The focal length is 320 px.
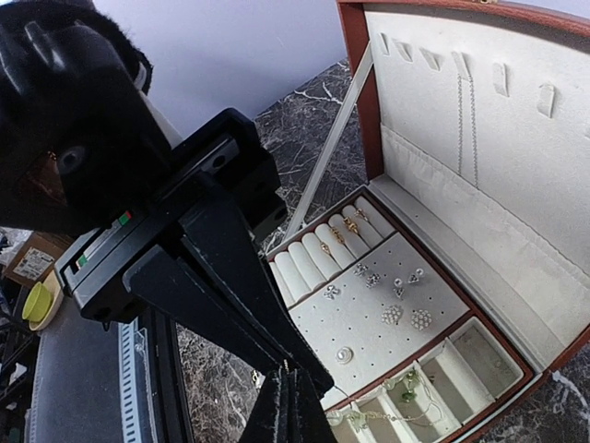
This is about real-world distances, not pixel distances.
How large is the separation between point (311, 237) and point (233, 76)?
0.506m

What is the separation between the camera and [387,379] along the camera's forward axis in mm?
180

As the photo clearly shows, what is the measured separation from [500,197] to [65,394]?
681 millimetres

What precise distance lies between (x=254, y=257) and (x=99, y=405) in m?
0.467

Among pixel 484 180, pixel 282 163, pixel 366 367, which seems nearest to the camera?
pixel 484 180

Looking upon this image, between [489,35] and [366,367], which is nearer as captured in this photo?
[489,35]

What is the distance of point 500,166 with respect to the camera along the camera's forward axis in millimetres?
149

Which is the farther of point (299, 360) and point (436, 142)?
point (436, 142)

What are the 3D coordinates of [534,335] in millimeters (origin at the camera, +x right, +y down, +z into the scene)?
(154, 70, 145)

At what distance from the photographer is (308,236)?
289 millimetres

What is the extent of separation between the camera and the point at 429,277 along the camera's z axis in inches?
8.16

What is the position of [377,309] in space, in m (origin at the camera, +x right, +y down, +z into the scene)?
(0.065, 0.062, 0.214)

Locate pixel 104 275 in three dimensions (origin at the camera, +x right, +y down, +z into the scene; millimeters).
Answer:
(-64, 19, 98)

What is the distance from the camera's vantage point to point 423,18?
0.472ft

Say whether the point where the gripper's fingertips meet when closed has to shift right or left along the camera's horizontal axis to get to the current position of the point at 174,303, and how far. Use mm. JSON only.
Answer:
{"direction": "left", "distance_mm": 37}

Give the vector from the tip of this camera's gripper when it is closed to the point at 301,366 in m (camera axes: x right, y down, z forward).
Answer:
(0.005, -0.004, 0.004)

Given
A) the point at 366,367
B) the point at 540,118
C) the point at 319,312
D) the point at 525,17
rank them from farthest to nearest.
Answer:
the point at 319,312 > the point at 366,367 > the point at 540,118 > the point at 525,17

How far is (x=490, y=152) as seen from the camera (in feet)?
0.496

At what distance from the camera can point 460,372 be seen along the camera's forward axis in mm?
165

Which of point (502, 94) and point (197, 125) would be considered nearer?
point (502, 94)

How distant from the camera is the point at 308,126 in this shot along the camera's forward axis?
0.526 metres

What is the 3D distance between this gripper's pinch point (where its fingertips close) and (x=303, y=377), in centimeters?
1.2

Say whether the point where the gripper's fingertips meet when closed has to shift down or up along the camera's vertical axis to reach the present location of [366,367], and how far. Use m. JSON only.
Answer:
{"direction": "down", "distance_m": 0.045}

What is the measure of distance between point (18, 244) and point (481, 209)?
94.1cm

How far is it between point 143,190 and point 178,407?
317 mm

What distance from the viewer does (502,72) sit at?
11.5 cm

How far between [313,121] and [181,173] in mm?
450
